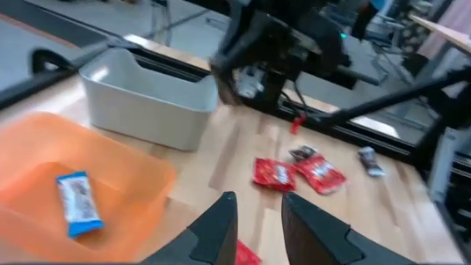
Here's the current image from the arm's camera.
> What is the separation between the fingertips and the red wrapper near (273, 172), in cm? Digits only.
35
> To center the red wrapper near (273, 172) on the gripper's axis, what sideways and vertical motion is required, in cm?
right by 5, down by 13
